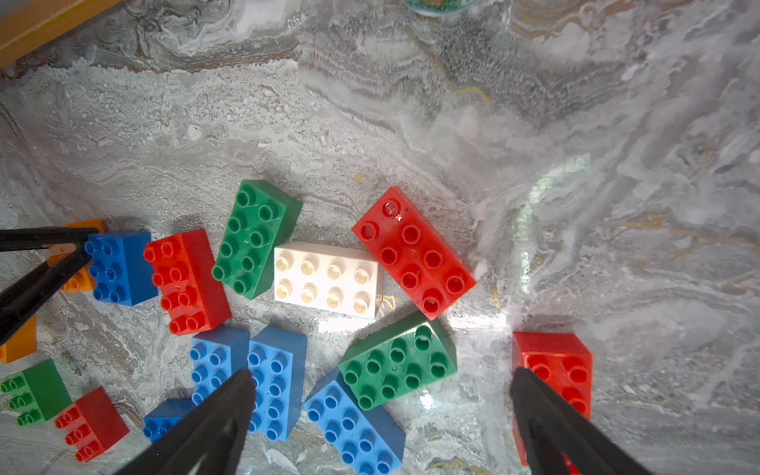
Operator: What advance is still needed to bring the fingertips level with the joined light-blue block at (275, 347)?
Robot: approximately 2.3 in
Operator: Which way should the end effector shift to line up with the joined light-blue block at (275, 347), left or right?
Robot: left
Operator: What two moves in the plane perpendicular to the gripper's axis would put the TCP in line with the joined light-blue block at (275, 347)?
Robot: left by 2.7 in and down by 2.0 in
